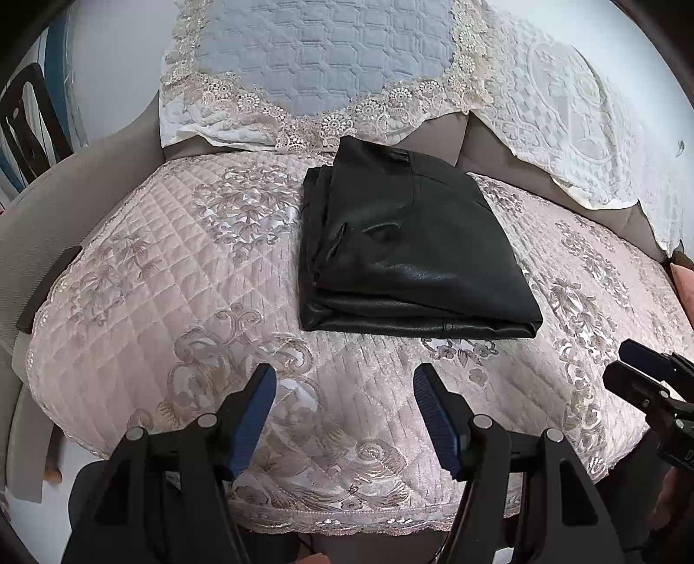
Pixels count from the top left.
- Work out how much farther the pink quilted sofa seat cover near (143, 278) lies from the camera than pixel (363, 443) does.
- 65 millimeters behind.
